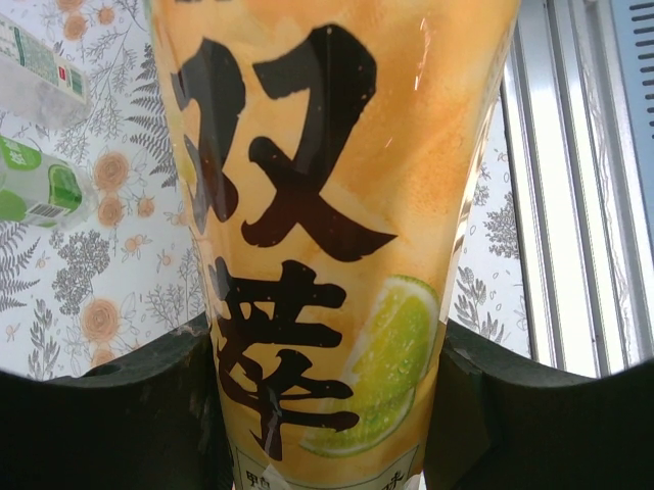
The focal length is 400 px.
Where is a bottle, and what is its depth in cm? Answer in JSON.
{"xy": [44, 193], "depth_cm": 33.6}
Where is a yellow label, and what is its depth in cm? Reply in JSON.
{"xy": [328, 119], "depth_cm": 5.2}
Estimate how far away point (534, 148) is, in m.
0.323
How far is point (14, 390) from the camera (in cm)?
4.0
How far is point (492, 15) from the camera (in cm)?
5.0
